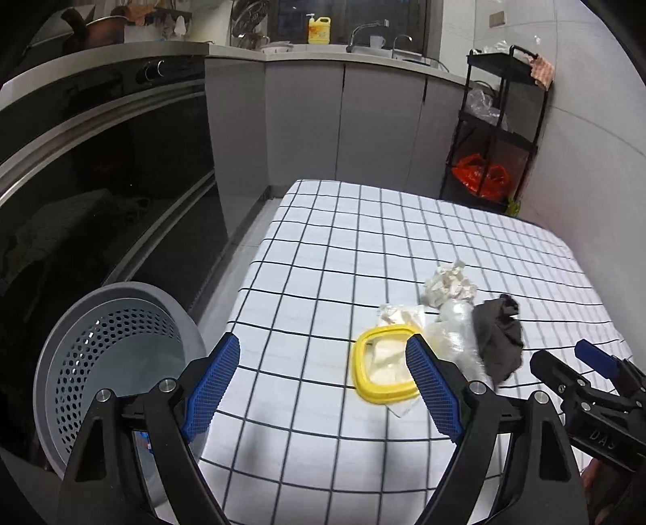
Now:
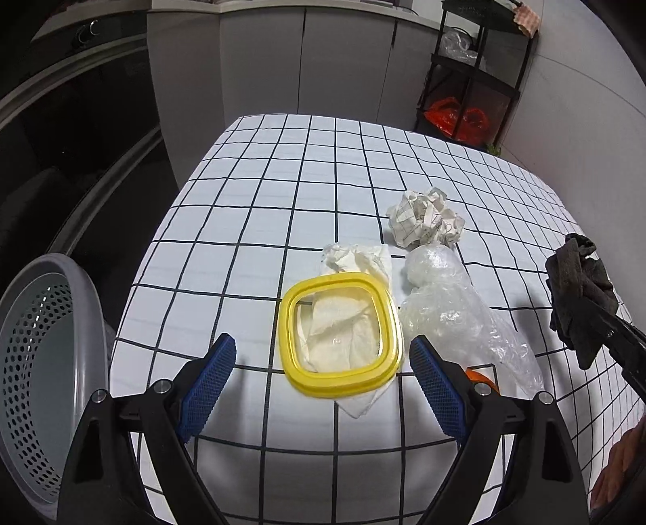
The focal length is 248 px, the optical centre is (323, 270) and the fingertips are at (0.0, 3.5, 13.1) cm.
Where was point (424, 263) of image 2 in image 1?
[445, 310]
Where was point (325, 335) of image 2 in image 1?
[382, 364]
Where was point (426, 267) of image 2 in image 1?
[445, 312]
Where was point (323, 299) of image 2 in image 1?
[381, 341]
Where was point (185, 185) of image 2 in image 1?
[263, 242]
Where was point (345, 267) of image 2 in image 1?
[394, 321]
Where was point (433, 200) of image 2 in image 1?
[456, 273]
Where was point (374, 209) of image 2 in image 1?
[414, 276]
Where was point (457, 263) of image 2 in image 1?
[466, 311]
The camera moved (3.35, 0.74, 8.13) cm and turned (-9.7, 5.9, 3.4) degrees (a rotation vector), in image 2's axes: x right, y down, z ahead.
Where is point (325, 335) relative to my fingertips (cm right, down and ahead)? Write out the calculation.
Same point in image 1: (382, 364)
Lens distortion: too large to triangulate
Estimated depth ≈ 13.7 cm
Right of the camera = (x − centre x) × depth / focal length = (325 − 323) × 13.7 / 248 = 0.1 cm
Down from the camera = (y − centre y) × depth / focal length = (335 − 270) × 13.7 / 248 = 3.6 cm
From the fingertips = (right, down, depth) − fingertips = (0.1, 3.6, 13.7) − (0.0, 3.5, 13.1) = (0.1, 0.1, 0.6) cm
Would the fingertips close on that exact spot? maybe
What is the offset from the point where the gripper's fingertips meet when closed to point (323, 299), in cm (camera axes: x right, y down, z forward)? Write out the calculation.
Same point in image 1: (381, 341)
Lens distortion: too large to triangulate
Estimated depth ≈ 14.2 cm
Right of the camera = (x − centre x) × depth / focal length = (323 − 323) × 14.2 / 248 = 0.0 cm
Down from the camera = (y − centre y) × depth / focal length = (299 − 270) × 14.2 / 248 = 1.7 cm
From the fingertips = (right, down, depth) − fingertips = (0.0, 1.7, 14.2) − (0.0, 3.5, 13.1) = (0.0, -1.8, 1.1) cm
Would the fingertips close on that exact spot? no
